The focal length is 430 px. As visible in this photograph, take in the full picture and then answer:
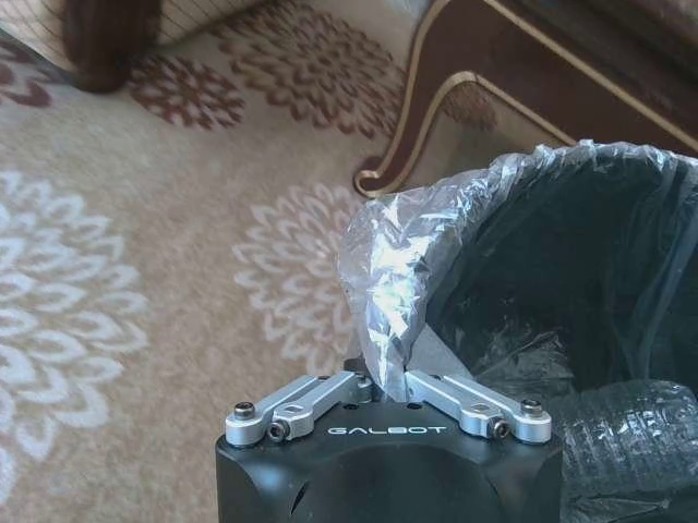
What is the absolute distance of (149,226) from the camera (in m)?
0.64

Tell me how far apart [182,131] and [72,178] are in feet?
0.70

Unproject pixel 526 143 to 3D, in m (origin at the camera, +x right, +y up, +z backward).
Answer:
(0.557, 0.399, -1.372)

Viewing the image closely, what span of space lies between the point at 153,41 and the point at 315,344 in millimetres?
632

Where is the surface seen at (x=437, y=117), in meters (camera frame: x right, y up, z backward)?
(0.147, 0.260, -0.739)

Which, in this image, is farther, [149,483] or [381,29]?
[381,29]

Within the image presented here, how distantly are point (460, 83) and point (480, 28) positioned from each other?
82 millimetres

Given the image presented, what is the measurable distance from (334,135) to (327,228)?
280 mm

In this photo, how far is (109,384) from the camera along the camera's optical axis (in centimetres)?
50.0

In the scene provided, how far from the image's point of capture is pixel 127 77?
0.77m

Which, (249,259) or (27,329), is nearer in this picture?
(27,329)

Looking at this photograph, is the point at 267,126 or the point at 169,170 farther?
the point at 267,126

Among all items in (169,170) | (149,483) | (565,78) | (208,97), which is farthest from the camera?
(208,97)

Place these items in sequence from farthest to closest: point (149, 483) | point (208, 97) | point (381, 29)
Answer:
point (381, 29) > point (208, 97) > point (149, 483)

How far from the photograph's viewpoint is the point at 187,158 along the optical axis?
2.449 ft

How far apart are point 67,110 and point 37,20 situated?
0.14m

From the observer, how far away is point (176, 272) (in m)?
0.61

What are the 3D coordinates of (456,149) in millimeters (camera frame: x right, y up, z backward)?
(280, 318, -1155)

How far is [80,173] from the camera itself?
0.64 meters

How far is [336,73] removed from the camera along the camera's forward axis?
3.676 ft

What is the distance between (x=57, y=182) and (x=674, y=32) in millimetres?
839

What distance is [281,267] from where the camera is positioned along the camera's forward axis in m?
0.70

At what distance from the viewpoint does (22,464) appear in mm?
427
